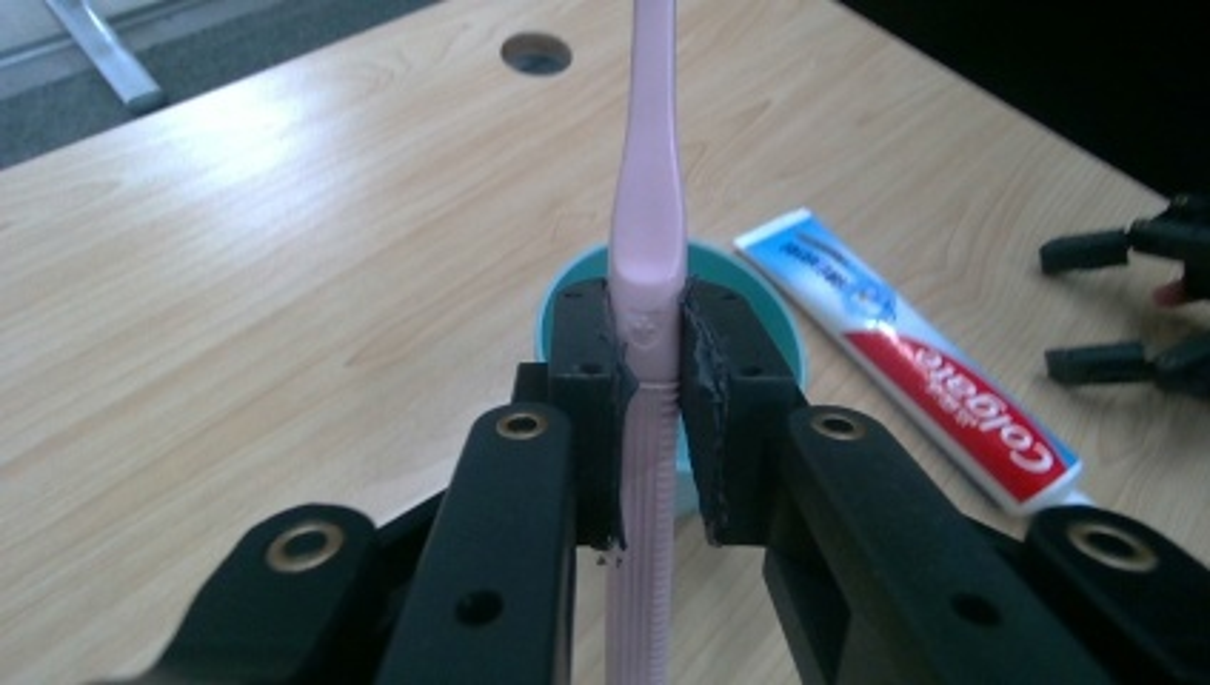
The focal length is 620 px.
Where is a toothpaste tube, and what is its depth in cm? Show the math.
Pixel: (994, 438)
Edge pixels: (891, 393), (941, 338)
Size in the image = √((941 - 891)² + (393 - 338)²) = 74 px
Physical size ≈ 3.5 cm
Distance = focal length · physical size / size in the image = 620 · 3.5 / 74 = 29.3 cm
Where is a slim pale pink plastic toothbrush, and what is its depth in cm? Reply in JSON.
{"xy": [649, 249], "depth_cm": 9.2}
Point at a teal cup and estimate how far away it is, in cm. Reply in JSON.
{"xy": [717, 264], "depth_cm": 21.7}
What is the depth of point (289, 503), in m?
0.254
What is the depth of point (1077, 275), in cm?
37.8
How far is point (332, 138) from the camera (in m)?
0.361
